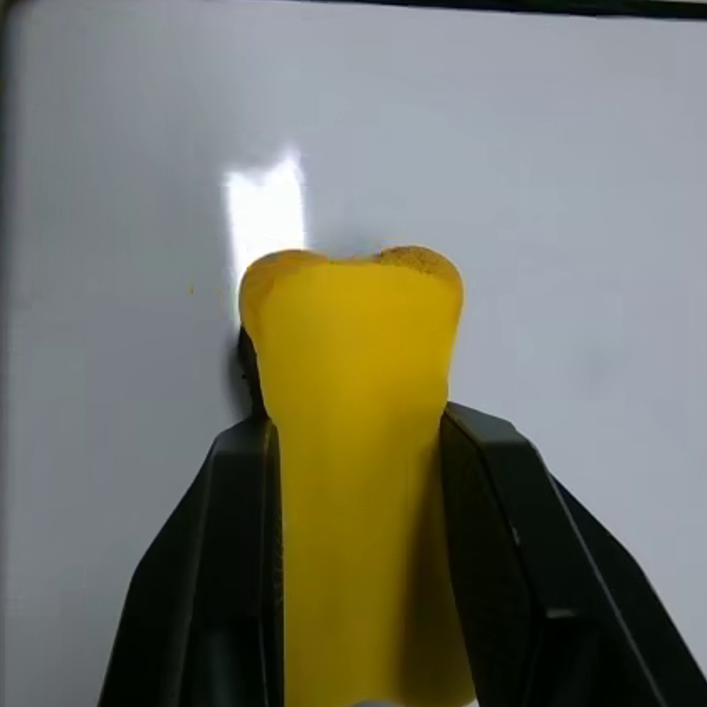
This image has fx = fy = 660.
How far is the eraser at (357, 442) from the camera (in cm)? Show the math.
Physical span ≈ 6.2 cm
Endpoints: (350, 258), (367, 701)
Span in pixels = √((367 - 350)² + (701 - 258)²) = 443 px
Distance = focal length × physical span / span in pixels = 660 × 6.2 / 443 = 9.2 cm
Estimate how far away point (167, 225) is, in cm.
11.5
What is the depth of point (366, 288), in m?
0.098
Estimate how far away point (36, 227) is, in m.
0.111
